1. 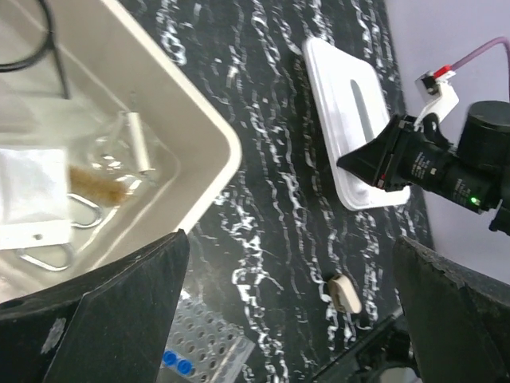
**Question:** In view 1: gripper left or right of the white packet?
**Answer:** right

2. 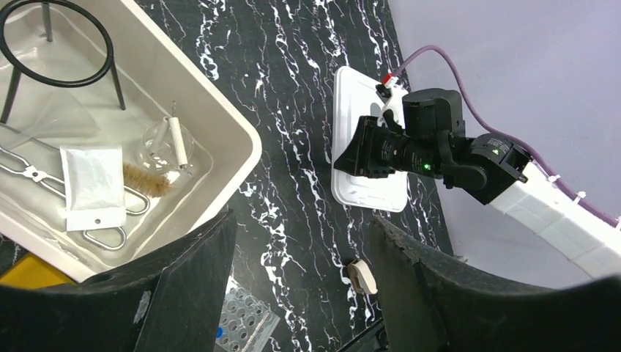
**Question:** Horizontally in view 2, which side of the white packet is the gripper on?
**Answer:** right

